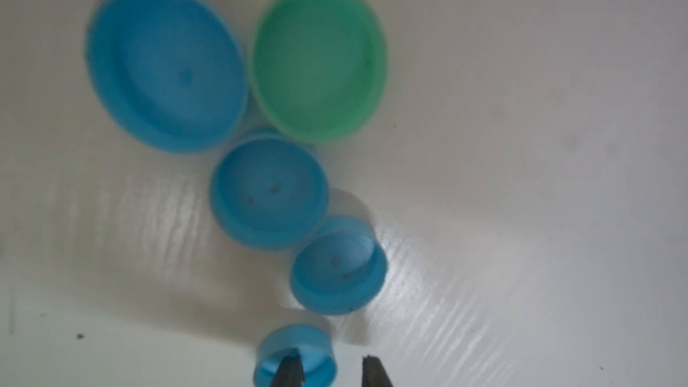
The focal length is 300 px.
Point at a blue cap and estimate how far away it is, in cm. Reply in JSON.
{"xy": [163, 53], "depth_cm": 5.4}
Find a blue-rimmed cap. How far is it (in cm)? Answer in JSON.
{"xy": [340, 267], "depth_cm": 8.4}
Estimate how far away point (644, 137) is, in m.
0.082
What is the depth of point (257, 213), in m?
0.073
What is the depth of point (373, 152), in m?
0.072
